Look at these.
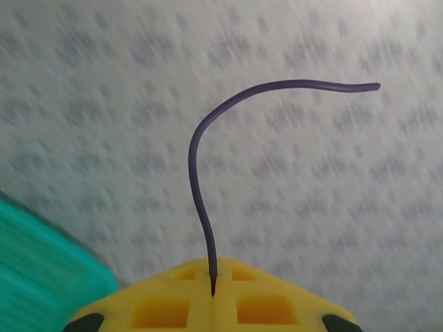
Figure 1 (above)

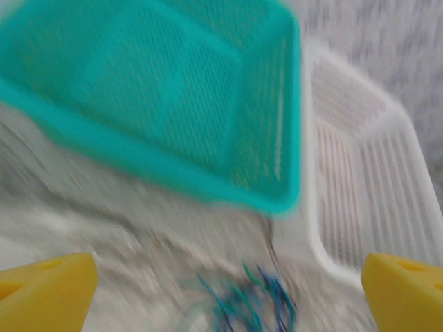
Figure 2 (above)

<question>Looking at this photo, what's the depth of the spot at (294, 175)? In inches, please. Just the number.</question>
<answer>10.2</answer>
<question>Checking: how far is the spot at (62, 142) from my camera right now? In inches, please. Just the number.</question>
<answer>10.2</answer>
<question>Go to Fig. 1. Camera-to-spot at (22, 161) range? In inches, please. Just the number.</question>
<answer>19.1</answer>
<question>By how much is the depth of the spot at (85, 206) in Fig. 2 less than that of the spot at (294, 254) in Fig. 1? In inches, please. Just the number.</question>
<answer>15.4</answer>
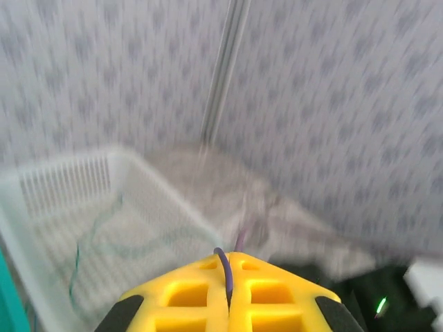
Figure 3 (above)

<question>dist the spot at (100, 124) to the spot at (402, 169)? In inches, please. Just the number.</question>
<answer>28.5</answer>
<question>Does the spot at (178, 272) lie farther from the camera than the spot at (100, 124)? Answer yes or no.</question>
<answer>No</answer>
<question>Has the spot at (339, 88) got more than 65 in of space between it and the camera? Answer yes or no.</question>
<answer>No</answer>
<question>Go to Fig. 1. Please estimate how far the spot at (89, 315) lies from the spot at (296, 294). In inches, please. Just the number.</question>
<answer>1.6</answer>
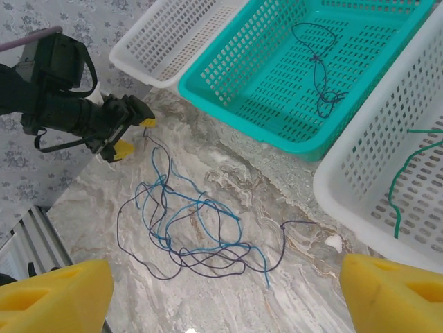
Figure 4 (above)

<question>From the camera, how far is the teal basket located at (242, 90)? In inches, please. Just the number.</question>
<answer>19.5</answer>
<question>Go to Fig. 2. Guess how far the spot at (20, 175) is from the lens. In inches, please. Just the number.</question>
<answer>9.2</answer>
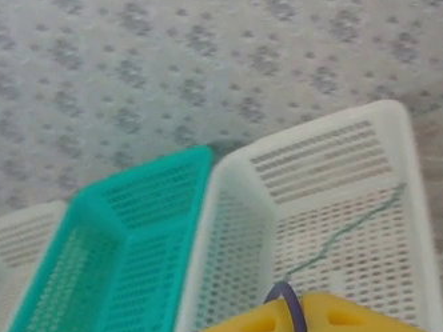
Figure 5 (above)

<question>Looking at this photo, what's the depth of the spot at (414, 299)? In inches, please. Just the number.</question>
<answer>20.5</answer>
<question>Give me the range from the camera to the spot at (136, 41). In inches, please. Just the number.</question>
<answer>27.1</answer>
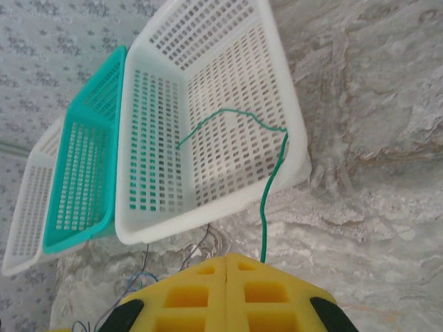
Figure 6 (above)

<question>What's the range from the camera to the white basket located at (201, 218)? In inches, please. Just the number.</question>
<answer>9.5</answer>
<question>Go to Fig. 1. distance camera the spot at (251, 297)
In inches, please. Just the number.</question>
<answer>2.9</answer>
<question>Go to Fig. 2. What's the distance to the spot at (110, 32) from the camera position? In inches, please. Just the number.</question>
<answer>13.4</answer>
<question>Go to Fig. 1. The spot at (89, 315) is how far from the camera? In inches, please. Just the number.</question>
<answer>2.5</answer>
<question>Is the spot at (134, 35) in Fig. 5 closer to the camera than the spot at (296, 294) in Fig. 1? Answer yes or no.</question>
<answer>No</answer>
